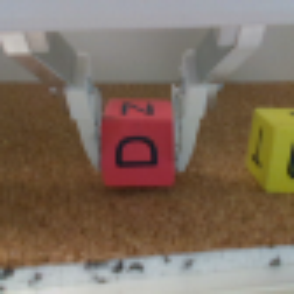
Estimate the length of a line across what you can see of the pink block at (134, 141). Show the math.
Real span: about 3.3 cm
Edge pixels: (103, 141), (173, 141)
Apparent span = 173 - 103 = 70 px
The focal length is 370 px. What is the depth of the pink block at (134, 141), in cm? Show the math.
Distance from the camera = focal length * real span / apparent span = 370 * 3.3 / 70 = 17.4 cm
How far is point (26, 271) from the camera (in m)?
0.14
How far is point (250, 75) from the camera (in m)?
0.44
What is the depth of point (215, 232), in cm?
15.7
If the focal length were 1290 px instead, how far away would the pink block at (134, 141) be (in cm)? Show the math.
Distance from the camera = focal length * real span / apparent span = 1290 * 3.3 / 70 = 60.8 cm
